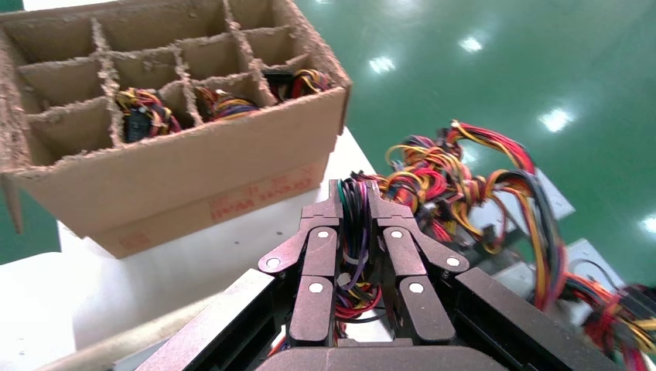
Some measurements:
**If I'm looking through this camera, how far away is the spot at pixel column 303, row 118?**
18.0 in.

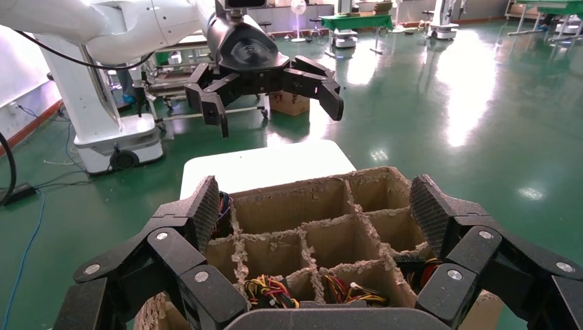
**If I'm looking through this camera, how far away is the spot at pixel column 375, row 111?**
131.7 in.

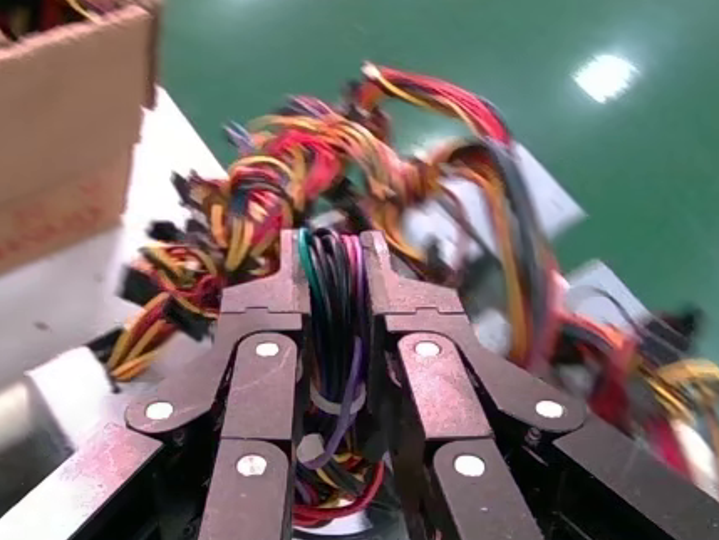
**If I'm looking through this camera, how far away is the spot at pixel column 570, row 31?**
84.8 in.

